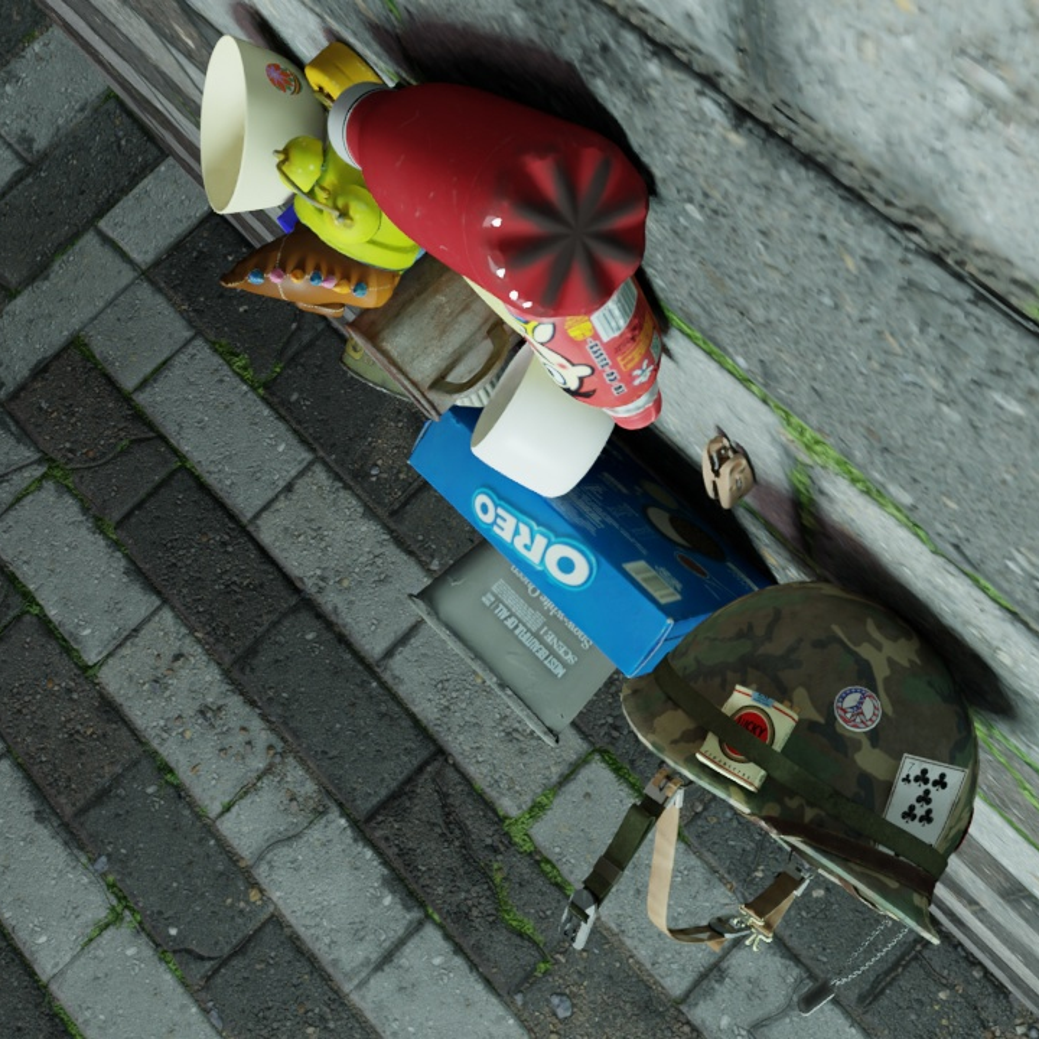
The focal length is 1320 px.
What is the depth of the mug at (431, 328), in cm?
89.0
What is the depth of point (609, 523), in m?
0.953
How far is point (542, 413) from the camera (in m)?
0.851
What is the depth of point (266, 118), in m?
0.887
